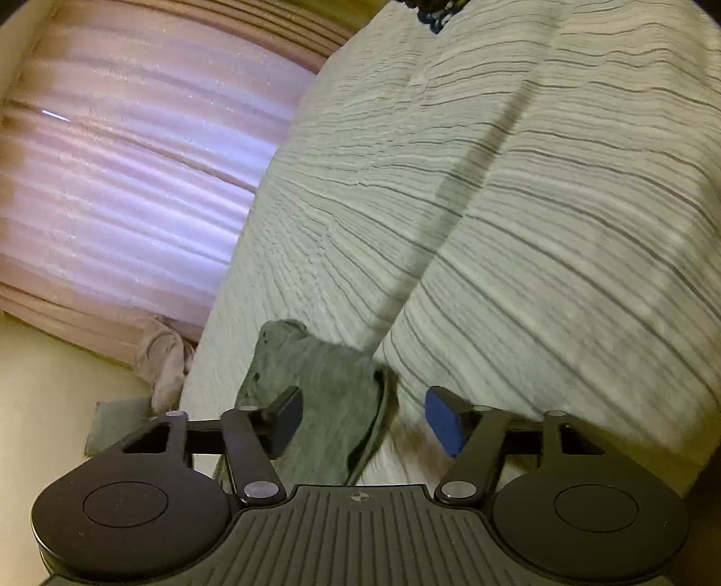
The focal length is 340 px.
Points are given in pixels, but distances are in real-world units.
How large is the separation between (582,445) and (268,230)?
0.810m

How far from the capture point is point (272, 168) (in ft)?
4.001

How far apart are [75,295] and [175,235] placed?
0.870 metres

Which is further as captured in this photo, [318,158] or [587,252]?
[318,158]

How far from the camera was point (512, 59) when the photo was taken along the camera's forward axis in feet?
0.589

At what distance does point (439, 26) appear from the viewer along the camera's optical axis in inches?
12.45

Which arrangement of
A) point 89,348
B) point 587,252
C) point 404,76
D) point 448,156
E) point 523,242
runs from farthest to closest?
point 89,348 > point 404,76 > point 448,156 > point 523,242 > point 587,252

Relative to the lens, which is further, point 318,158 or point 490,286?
point 318,158

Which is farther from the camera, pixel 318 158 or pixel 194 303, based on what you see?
pixel 194 303

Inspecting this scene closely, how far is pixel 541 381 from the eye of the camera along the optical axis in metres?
0.113

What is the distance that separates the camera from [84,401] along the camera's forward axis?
1520 mm

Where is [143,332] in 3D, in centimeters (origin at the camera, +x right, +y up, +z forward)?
(-142.4, -14.1, 189.6)

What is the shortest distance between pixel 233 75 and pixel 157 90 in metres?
0.444

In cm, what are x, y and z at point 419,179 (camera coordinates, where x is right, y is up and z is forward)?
(4.8, 10.5, 25.2)

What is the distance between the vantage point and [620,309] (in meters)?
0.091

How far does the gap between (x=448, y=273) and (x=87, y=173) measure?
2.179 m

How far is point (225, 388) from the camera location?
706 millimetres

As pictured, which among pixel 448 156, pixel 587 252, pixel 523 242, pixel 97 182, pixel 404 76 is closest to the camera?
pixel 587 252

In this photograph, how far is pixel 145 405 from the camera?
5.195 feet

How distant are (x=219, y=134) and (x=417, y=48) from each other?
1.598 meters

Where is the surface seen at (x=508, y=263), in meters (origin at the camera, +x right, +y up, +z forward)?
(0.070, 0.022, 0.147)

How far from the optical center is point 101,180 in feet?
4.694

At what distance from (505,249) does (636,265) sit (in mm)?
70
